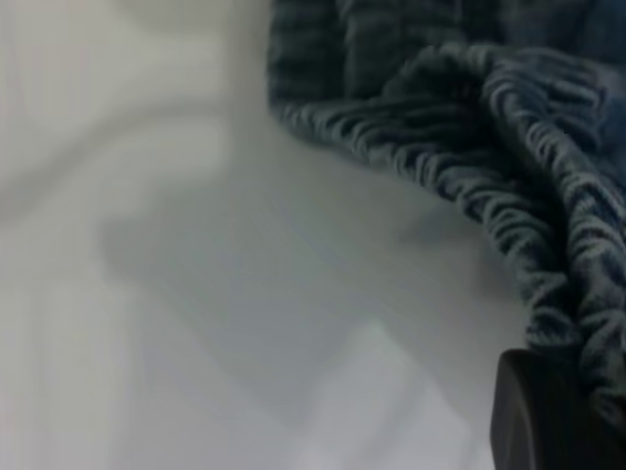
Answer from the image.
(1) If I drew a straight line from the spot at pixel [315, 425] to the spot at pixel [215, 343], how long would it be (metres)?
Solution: 0.041 meters
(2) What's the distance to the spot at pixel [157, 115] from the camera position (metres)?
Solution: 0.201 meters
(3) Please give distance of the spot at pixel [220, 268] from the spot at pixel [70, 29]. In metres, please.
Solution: 0.081 meters
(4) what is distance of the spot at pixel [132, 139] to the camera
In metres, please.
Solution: 0.200 meters
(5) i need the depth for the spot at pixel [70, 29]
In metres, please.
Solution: 0.195 meters
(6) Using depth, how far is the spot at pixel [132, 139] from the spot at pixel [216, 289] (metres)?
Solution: 0.051 meters
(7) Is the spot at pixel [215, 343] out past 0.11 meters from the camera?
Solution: yes
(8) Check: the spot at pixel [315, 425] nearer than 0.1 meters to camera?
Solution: no
